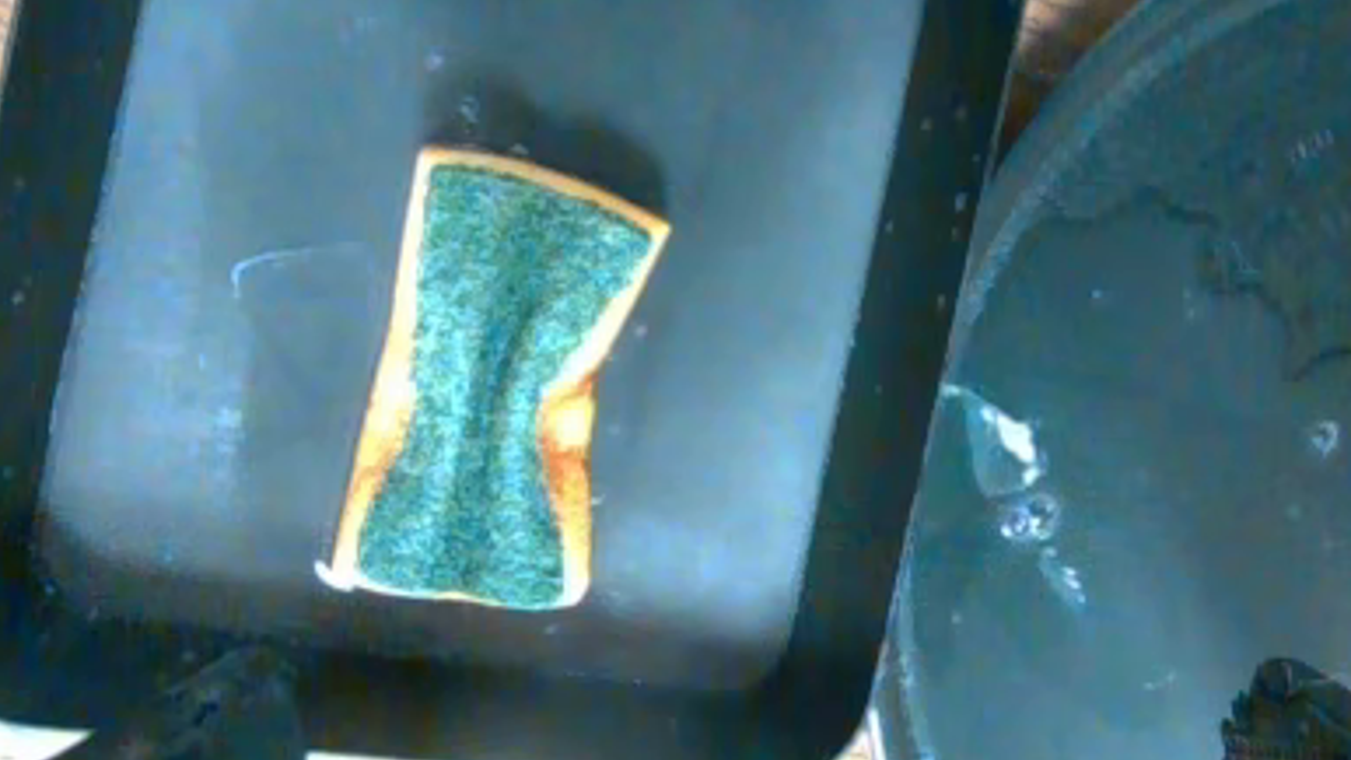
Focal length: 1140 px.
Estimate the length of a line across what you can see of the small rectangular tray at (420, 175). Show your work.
Real size ≈ 19.2 cm
Edge pixels: (1, 89), (957, 286)
Size in the image = √((957 - 1)² + (286 - 89)²) = 976 px
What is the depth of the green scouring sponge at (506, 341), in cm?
23.7
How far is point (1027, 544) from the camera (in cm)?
29.6
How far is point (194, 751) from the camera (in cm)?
7.8
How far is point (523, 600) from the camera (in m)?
0.243
